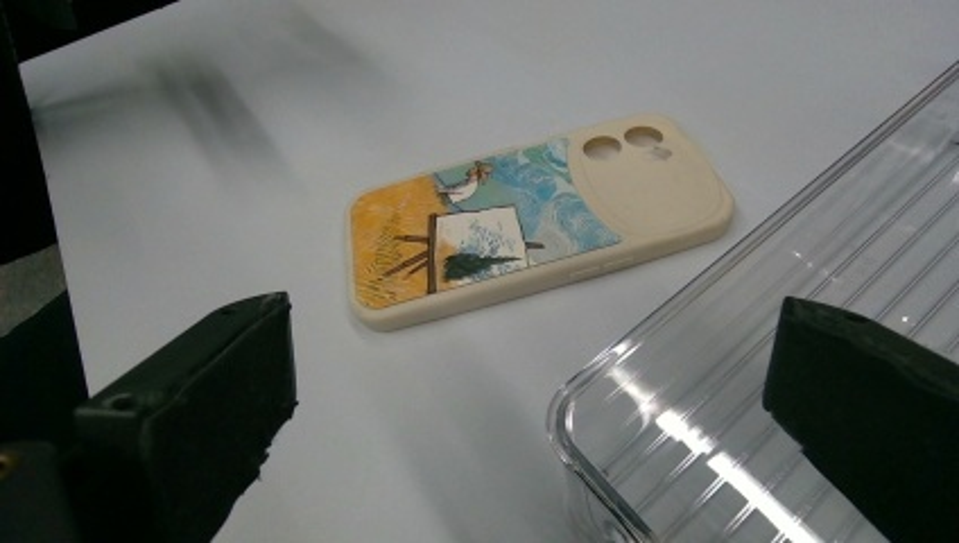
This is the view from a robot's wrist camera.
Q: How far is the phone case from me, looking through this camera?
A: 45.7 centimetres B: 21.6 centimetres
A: B: 21.6 centimetres
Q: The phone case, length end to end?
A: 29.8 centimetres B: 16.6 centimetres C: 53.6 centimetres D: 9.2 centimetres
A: B: 16.6 centimetres
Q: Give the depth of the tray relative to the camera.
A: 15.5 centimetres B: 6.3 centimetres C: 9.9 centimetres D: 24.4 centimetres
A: A: 15.5 centimetres
